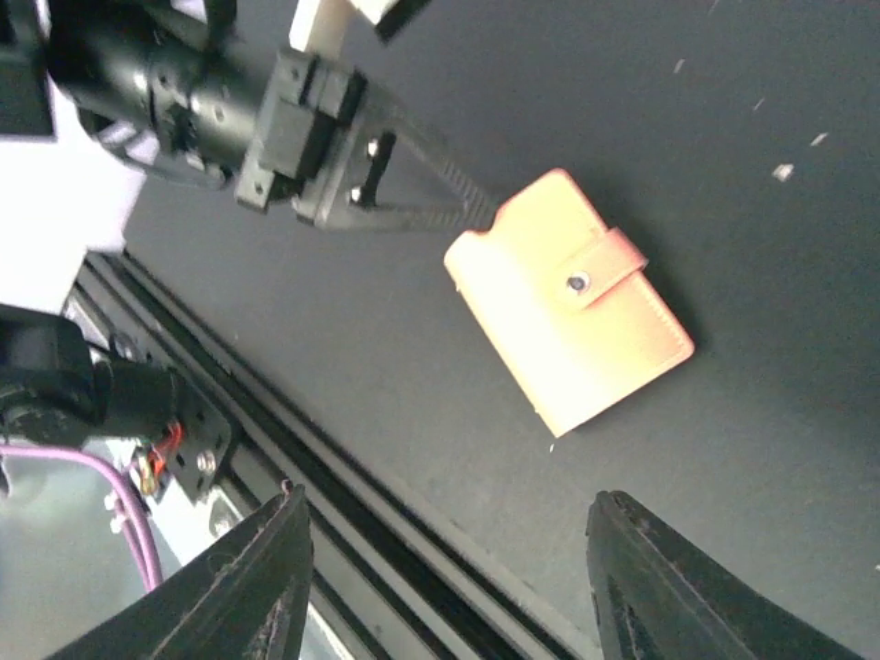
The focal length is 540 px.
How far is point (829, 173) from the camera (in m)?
0.22
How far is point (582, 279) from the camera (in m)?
0.24
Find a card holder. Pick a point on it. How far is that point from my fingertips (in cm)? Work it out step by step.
Where the fingertips would meet: pixel (450, 519), depth ≈ 9.6 cm
Card holder: pixel (567, 319), depth ≈ 24.2 cm
Ahead = object depth − fingertip depth = 24.2 − 9.6 = 14.6 cm
Right of the fingertips ≈ 5.7 cm
Down from the fingertips ≈ -3.9 cm
Straight-line distance = √(ahead² + right² + down²) = √(14.6² + 5.7² + (-3.9)²) = 16.2 cm
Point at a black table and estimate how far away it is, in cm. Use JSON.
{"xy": [772, 413], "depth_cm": 21.8}
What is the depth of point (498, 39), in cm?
34.4
